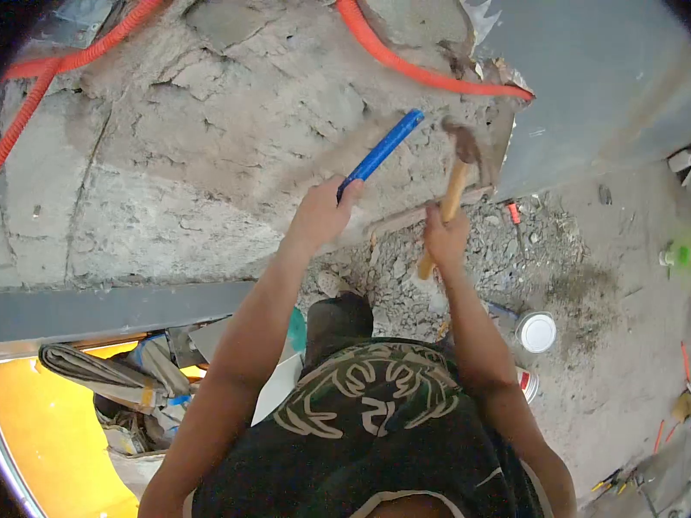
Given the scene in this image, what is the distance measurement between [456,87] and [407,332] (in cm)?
120.2

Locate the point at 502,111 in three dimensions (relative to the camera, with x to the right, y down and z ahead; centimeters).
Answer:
(35.1, -34.7, 46.1)

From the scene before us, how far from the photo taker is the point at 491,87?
349 millimetres

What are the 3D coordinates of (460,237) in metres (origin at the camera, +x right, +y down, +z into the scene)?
(0.184, -0.036, 0.398)

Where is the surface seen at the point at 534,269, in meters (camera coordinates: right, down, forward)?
(0.934, 0.038, 1.076)

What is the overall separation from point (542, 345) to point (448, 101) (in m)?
1.052

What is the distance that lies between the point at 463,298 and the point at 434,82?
0.353m

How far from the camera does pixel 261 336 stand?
319mm

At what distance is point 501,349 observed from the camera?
0.353 m

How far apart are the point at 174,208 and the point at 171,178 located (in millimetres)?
137

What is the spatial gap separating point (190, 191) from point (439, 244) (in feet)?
1.744

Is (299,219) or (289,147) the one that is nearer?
(299,219)

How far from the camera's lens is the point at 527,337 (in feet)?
3.014

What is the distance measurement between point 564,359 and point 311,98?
157.7cm

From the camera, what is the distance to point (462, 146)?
0.320 meters

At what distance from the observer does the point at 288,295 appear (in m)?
0.347

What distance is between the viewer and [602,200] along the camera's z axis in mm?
869

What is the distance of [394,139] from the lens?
374 millimetres

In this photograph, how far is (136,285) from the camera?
88.6 centimetres
